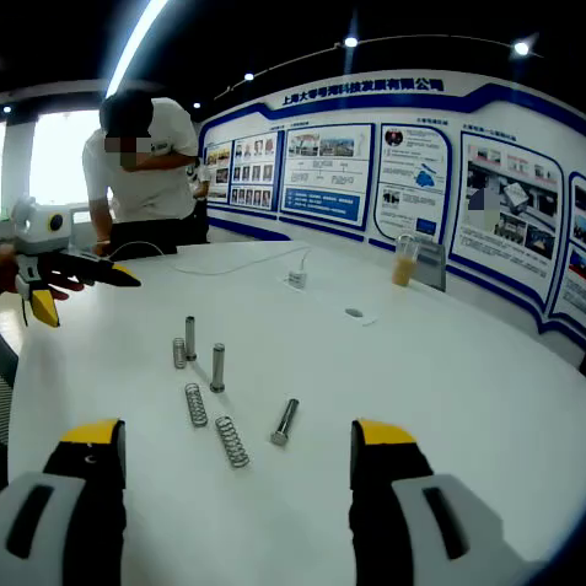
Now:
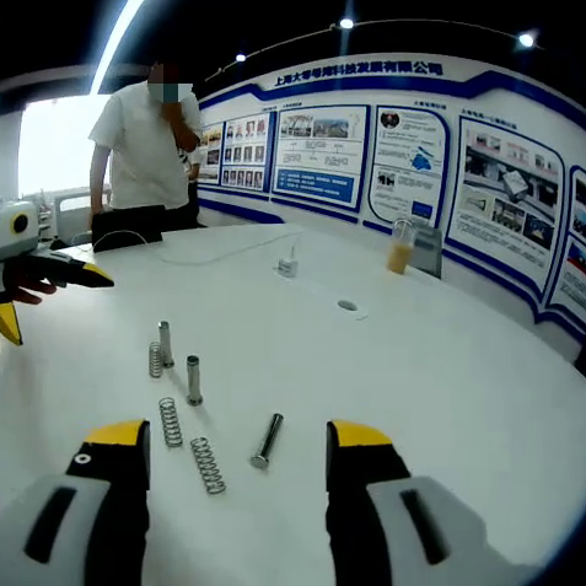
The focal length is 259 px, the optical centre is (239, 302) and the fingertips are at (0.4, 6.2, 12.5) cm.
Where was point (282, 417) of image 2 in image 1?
[297, 402]
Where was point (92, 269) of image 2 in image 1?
[121, 269]
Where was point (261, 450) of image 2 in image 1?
[279, 429]
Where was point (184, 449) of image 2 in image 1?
[209, 428]
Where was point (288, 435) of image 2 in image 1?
[303, 418]
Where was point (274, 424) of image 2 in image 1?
[290, 407]
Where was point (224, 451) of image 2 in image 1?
[244, 431]
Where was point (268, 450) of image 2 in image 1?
[286, 430]
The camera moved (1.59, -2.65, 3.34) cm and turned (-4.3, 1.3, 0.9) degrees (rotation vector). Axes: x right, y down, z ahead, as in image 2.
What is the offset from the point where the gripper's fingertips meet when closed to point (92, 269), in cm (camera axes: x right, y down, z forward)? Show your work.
In image 1: (121, 269)
Lens distortion: too large to triangulate
Depth ≈ 28.8 cm
Right of the camera ≈ -18.5 cm
Down from the camera ≈ -4.1 cm
From the fingertips = (right, down, depth) - fingertips = (-18.5, -4.1, 28.8) - (0.4, 6.2, 12.5) = (-18.9, -10.3, 16.3) cm
Would closing now pinch that exact spot? no
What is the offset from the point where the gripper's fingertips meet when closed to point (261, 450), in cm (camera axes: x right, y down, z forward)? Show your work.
In image 1: (279, 429)
Lens distortion: too large to triangulate
Depth ≈ 19.7 cm
Right of the camera ≈ 1.9 cm
Down from the camera ≈ 12.8 cm
From the fingertips = (right, down, depth) - fingertips = (1.9, 12.8, 19.7) - (0.4, 6.2, 12.5) = (1.5, 6.6, 7.2) cm
Would closing now pinch that exact spot? no
